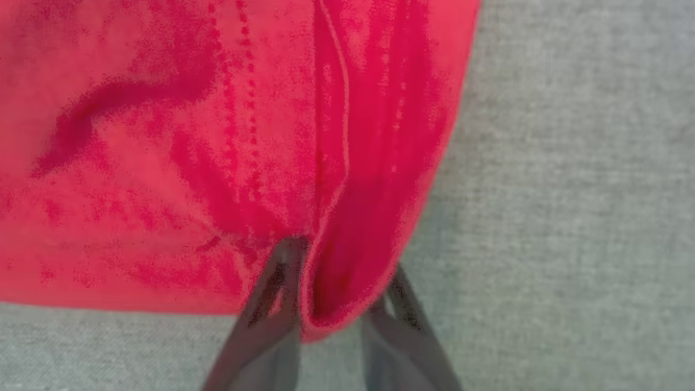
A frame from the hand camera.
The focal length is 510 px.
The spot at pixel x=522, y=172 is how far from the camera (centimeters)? 10.1cm
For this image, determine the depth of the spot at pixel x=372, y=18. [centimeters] 9.6cm
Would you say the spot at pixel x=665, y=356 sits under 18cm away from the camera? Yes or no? yes
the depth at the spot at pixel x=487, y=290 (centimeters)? 10.7cm
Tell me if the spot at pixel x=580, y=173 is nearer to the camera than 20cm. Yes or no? yes
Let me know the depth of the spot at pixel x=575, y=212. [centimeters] 10.1cm
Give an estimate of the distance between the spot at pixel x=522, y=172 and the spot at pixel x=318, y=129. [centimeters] 4.1cm
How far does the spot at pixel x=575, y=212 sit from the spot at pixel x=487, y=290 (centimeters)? 2.4cm
